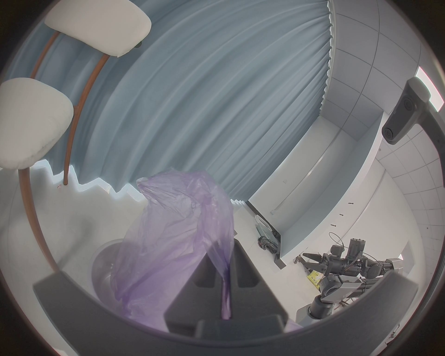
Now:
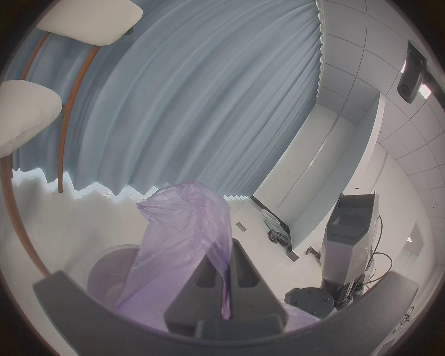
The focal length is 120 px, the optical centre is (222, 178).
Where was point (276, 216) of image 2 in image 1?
[268, 223]
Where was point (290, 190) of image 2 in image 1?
[285, 198]
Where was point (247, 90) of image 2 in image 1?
[249, 101]
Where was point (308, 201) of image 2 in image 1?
[301, 211]
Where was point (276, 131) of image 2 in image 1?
[275, 141]
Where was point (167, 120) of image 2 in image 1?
[170, 126]
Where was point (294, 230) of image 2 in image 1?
[285, 238]
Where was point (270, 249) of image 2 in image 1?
[258, 255]
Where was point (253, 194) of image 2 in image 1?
[248, 199]
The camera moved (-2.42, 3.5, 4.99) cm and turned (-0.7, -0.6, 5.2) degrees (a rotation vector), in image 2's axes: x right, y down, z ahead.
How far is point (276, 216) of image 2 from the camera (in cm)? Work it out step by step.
Same point in image 1: (268, 223)
Lens distortion: too large to triangulate
Depth: about 232.4 cm
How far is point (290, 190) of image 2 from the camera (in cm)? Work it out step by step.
Same point in image 1: (285, 198)
Lens distortion: too large to triangulate
Depth: about 226.7 cm
